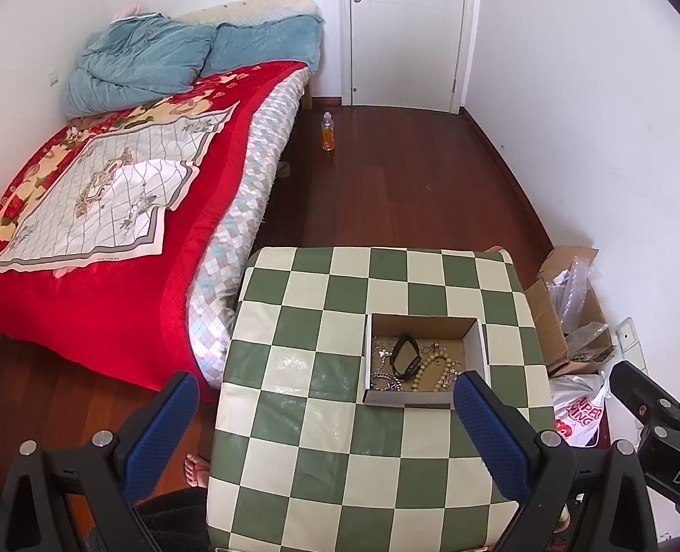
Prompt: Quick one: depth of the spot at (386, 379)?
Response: ~45.4 cm

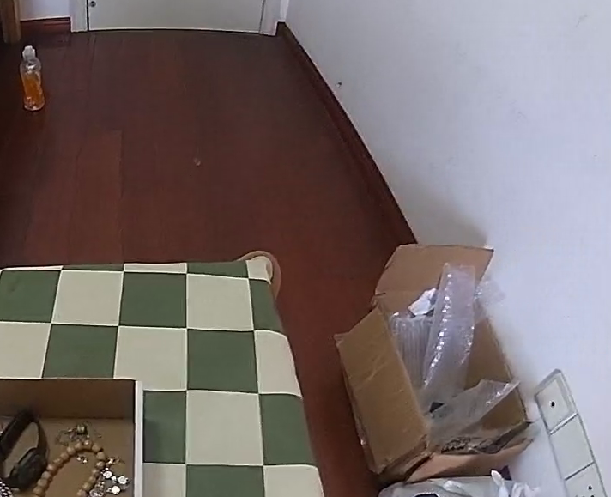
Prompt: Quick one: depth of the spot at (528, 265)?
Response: ~94.0 cm

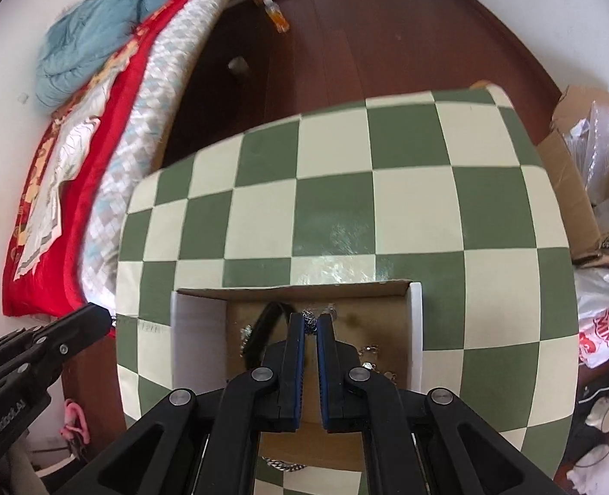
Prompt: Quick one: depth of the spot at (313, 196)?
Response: ~24.3 cm

